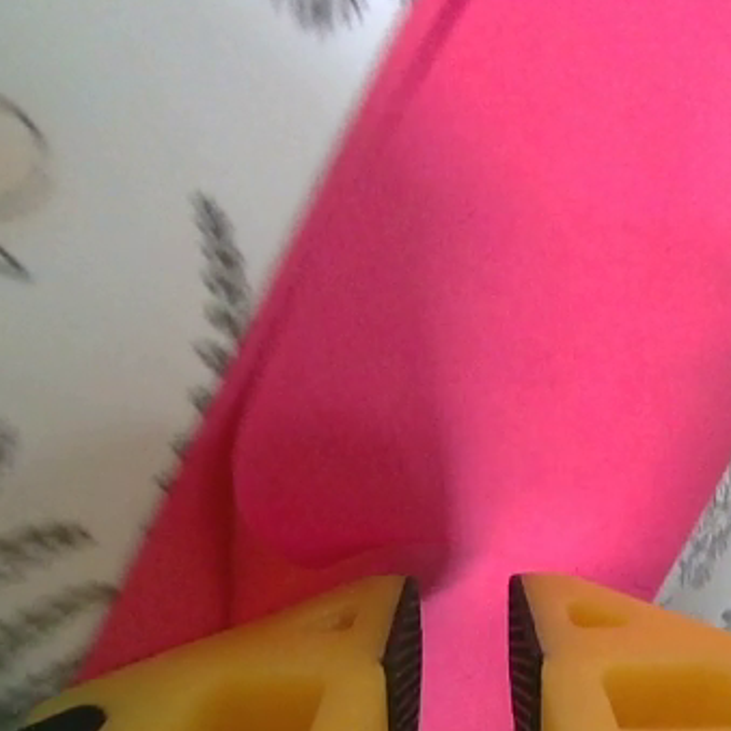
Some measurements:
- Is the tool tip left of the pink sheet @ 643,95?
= yes
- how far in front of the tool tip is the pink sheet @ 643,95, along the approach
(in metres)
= 0.030
